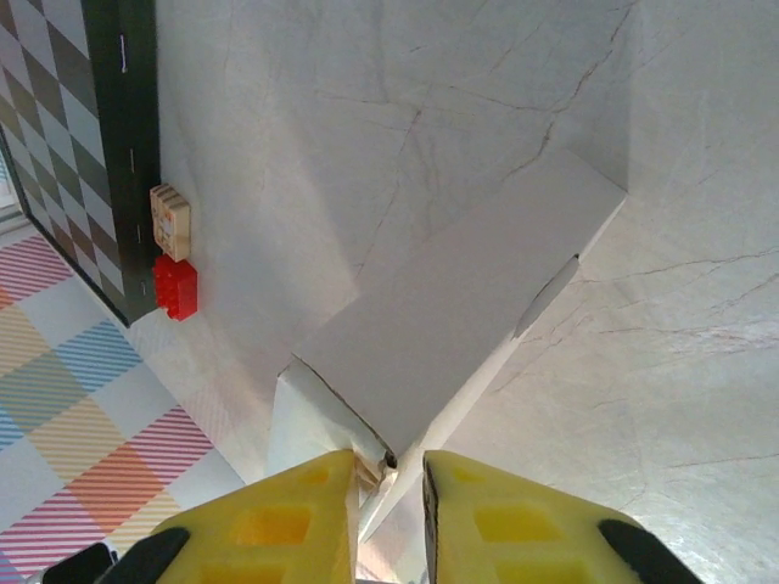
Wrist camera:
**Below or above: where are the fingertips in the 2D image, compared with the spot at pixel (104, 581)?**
above

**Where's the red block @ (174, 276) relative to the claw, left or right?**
left

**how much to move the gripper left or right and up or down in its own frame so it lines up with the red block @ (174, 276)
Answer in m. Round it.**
left by 0.18 / down by 0.09

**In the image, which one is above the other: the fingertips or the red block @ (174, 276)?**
the red block @ (174, 276)

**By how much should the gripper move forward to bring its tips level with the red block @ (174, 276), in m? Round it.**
0.30

